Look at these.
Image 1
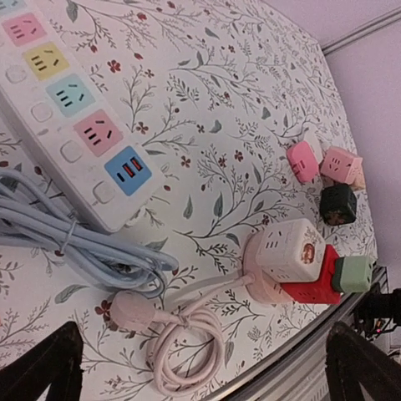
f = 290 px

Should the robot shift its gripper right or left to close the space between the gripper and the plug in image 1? Left
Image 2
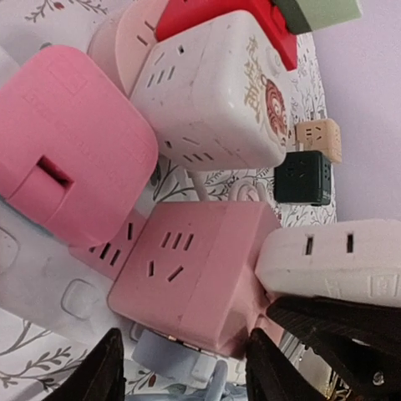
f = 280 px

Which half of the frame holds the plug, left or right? Right
